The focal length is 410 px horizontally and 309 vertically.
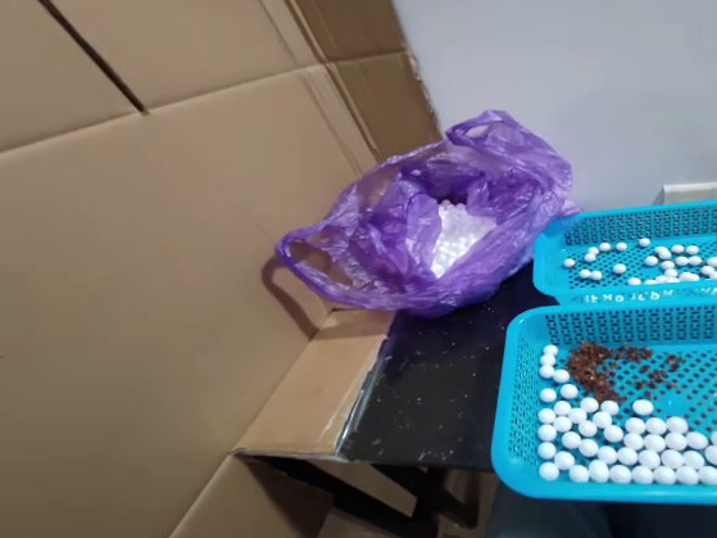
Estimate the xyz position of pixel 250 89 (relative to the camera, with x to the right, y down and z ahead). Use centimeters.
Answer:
(-11.0, -26.1, 51.2)

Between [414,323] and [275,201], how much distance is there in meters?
0.251

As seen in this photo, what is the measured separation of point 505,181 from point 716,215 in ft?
0.984

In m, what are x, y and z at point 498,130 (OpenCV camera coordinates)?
(0.192, -0.268, 0.560)

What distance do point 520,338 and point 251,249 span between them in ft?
1.031

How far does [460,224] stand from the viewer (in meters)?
0.611

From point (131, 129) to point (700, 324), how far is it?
56.1cm

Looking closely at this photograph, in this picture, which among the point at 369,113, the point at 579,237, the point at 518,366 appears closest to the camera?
the point at 518,366

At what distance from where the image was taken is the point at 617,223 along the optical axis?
493 millimetres

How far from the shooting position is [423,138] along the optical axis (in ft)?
1.963

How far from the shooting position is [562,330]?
38.3cm

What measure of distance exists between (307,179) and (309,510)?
0.526 metres

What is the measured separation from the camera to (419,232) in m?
0.493

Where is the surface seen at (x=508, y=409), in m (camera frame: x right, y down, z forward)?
(0.112, 0.147, 0.307)

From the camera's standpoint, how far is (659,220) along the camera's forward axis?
467 mm

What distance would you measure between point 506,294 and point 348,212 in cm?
24.7

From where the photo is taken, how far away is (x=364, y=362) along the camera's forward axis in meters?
0.501

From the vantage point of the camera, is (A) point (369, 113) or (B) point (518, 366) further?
(A) point (369, 113)

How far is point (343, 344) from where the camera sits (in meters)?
0.549

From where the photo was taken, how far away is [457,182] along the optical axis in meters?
0.615

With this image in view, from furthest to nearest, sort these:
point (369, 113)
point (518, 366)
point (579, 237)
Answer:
point (369, 113) > point (579, 237) > point (518, 366)

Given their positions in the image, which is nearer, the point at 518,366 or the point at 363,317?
the point at 518,366
